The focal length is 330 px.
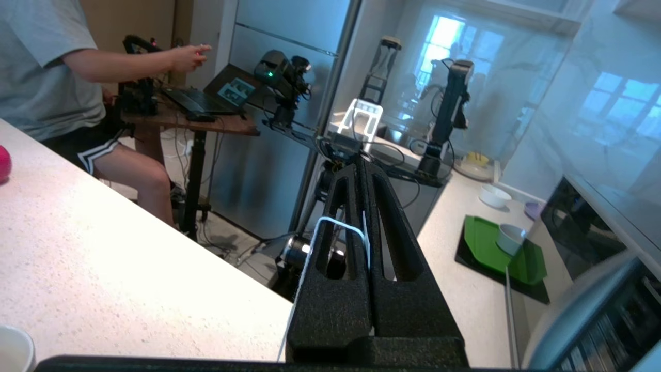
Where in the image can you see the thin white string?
(338,225)

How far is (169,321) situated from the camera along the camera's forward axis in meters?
0.444

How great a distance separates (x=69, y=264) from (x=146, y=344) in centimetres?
18.8

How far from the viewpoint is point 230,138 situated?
5.973 ft

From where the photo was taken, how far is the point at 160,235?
0.586m

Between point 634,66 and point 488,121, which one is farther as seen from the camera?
point 488,121

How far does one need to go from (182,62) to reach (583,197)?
3.788 ft

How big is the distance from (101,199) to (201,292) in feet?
1.010

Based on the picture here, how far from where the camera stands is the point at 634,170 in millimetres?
1168

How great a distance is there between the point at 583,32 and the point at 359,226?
4.748 feet

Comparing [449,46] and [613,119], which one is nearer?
[613,119]

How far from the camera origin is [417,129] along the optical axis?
1.922 meters

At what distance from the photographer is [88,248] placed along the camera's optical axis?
20.37 inches

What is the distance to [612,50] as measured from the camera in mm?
1108

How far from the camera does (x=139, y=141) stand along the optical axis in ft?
4.554

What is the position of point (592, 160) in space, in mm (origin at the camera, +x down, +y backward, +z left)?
(-91, -1219, -965)

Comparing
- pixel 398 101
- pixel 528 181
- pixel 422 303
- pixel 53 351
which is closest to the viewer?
pixel 422 303

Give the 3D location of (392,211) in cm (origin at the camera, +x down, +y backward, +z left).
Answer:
(0.8, -10.7, -2.0)
